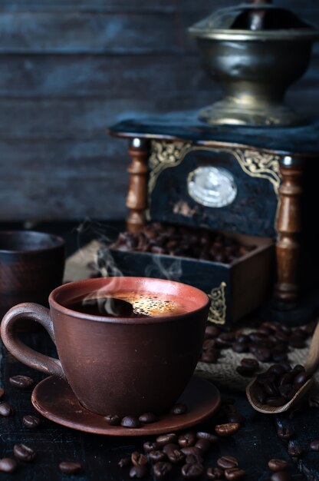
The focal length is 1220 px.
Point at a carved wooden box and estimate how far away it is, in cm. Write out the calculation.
Location: (207, 276)
Edges: (98, 262), (271, 283)
Span in pixels = sqrt((271 - 98)^2 + (283 - 262)^2) = 174 px
True span ≈ 13.1 cm
Depth = focal length * true span / span in pixels = 1220 * 13.1 / 174 = 91.9 cm
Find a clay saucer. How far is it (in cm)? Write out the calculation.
Location: (97, 425)
Edges: (33, 405), (215, 409)
Span in pixels = sqrt((215 - 33)^2 + (409 - 405)^2) = 182 px
True span ≈ 10.7 cm
Depth = focal length * true span / span in pixels = 1220 * 10.7 / 182 = 71.7 cm
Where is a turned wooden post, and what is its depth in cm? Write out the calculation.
Location: (288, 233)
Edges: (285, 307), (290, 157)
Span in pixels = sqrt((290 - 285)^2 + (307 - 157)^2) = 150 px
True span ≈ 11.6 cm
Depth = focal length * true span / span in pixels = 1220 * 11.6 / 150 = 94.3 cm
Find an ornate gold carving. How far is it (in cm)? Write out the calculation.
Location: (163, 160)
Edges: (146, 217), (174, 142)
Span in pixels = sqrt((174 - 146)^2 + (217 - 142)^2) = 80 px
True span ≈ 6.5 cm
Depth = focal length * true span / span in pixels = 1220 * 6.5 / 80 = 99.1 cm
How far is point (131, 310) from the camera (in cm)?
72.5
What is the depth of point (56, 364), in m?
0.727
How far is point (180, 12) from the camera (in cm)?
125.0
